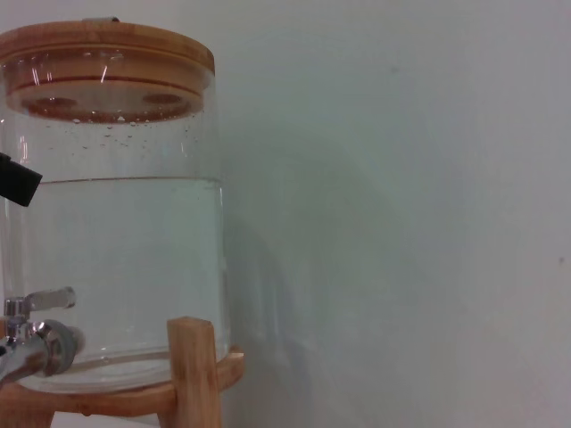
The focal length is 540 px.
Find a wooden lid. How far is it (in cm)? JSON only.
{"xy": [100, 71], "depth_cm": 33.0}
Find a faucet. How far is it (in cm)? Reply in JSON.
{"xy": [42, 348], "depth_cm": 31.4}
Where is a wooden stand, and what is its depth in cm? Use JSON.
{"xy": [185, 401], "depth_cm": 32.3}
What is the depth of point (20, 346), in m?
0.30
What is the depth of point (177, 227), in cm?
35.6
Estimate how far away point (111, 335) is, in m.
0.34
